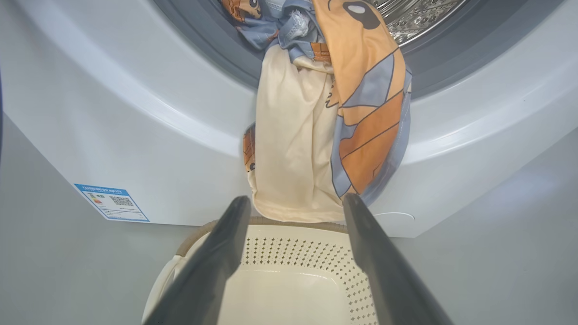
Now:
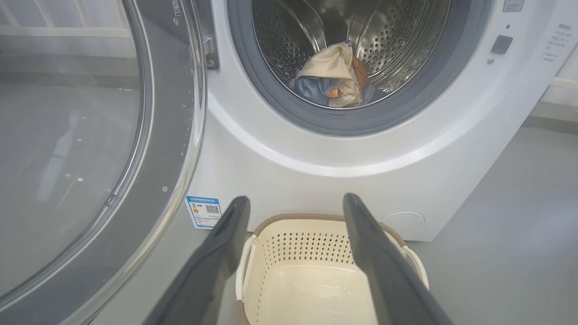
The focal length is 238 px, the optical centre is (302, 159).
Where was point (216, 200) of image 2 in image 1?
[124, 191]
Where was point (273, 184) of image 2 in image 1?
[210, 175]
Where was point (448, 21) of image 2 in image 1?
out of view
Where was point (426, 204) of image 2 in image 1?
[422, 204]
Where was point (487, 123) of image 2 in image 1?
[550, 112]
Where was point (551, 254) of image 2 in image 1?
[532, 249]
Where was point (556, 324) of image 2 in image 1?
out of view
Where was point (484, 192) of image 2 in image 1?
hidden
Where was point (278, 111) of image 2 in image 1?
[205, 56]
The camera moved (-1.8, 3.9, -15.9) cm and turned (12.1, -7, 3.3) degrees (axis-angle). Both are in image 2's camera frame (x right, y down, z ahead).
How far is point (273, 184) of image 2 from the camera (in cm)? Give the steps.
Same point in image 1: (210, 175)
Lens distortion: small
With the camera's turn undone = (210, 175) rotated by (-12.1, 7, -3.3) degrees = (242, 230)
Shift in y = 230 − 184 = 46 px
Pixels from centre = 230 − 159 = 71 px
Depth = (focal length × move down − pixels from centre × move ahead) ÷ shift = (238 × 3.9 − 71 × (-15.9)) ÷ 46 = (928.2 − (-1128.9)) ÷ 46 = 2057.1 ÷ 46 = 44.7 cm
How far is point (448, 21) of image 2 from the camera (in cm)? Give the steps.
Same point in image 1: out of view, so can't triangulate
Estimated depth ≈ 31.7 cm
